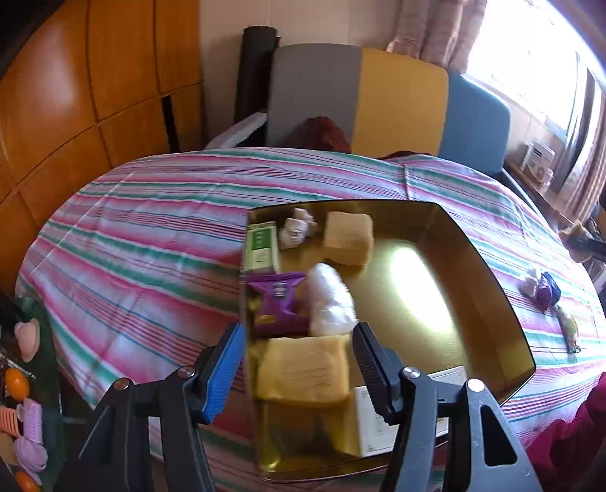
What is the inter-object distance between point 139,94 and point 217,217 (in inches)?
34.46

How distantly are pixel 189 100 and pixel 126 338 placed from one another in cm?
125.1

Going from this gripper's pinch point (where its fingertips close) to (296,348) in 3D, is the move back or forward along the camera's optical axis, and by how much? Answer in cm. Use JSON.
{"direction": "forward", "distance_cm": 4.7}

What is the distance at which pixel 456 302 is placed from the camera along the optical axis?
0.803 feet

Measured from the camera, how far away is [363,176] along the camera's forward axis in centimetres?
43.3

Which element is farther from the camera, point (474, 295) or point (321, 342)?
point (474, 295)

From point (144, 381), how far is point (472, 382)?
0.842 ft

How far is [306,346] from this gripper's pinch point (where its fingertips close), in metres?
0.056

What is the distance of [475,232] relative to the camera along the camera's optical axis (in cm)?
34.8

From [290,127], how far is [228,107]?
521mm

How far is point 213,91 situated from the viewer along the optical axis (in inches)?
39.72

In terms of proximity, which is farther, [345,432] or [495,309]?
[495,309]

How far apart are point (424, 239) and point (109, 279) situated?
473mm

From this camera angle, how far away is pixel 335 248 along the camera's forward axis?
24.6cm

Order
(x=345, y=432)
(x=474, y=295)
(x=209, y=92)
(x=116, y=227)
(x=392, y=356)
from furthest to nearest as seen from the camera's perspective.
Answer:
1. (x=209, y=92)
2. (x=116, y=227)
3. (x=474, y=295)
4. (x=345, y=432)
5. (x=392, y=356)

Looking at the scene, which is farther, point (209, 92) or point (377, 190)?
point (209, 92)

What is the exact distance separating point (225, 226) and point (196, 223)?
0.051 meters

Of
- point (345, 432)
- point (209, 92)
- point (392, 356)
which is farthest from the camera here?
point (209, 92)

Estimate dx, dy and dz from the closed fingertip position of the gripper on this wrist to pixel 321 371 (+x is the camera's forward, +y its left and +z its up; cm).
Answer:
(3.3, -1.8, -4.6)

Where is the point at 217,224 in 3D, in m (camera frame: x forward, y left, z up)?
(0.330, 0.121, 0.060)

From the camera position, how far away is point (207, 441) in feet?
0.481

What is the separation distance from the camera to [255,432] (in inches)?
4.63

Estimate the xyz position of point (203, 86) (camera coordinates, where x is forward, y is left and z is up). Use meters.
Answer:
(0.982, 0.551, 1.035)

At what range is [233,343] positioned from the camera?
0.098 metres

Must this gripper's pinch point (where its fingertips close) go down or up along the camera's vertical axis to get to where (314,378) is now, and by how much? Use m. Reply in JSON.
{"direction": "down", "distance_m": 0.051}

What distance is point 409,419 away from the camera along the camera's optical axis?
52 mm

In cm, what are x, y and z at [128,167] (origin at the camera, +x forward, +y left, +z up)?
(51.2, 50.5, 28.9)
